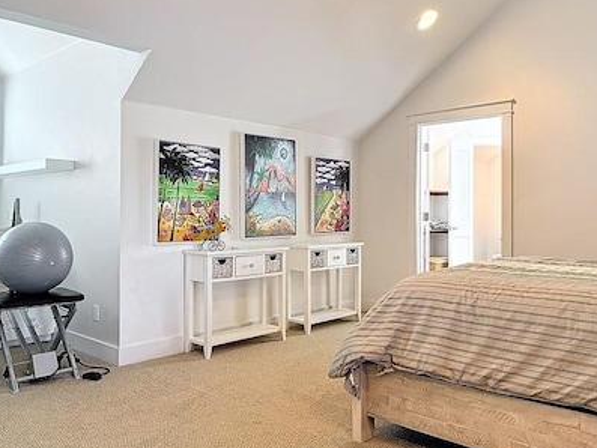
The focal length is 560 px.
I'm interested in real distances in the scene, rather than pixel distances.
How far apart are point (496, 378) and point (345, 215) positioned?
387 centimetres

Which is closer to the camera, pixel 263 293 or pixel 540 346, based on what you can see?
pixel 540 346

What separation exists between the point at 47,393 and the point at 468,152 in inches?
232

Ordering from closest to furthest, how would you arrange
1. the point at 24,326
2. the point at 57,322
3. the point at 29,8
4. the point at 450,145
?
the point at 29,8, the point at 57,322, the point at 24,326, the point at 450,145

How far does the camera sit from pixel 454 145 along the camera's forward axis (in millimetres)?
7279

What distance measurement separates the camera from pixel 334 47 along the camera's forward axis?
4.55m

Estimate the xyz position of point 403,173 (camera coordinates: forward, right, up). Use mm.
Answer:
(5981, 1090, 534)

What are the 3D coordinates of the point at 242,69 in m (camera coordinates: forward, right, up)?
(4.29, -0.44, 1.20)

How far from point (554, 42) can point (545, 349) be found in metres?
3.51

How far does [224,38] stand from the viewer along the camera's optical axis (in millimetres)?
3881

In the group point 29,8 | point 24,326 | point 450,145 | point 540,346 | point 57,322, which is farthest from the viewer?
point 450,145

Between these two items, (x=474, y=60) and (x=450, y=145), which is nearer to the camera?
(x=474, y=60)

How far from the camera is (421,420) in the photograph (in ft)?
8.70

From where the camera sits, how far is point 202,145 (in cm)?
458

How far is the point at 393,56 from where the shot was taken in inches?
199

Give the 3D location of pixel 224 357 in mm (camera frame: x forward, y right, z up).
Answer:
(4322, -575, -1023)

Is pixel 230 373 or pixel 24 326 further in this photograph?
pixel 24 326

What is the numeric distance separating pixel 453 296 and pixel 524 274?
488 millimetres

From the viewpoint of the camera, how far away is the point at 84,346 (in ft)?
14.3

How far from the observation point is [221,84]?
434cm

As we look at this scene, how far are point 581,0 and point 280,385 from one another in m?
3.92

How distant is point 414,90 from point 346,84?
95cm

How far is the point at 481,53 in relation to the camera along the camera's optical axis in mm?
5289
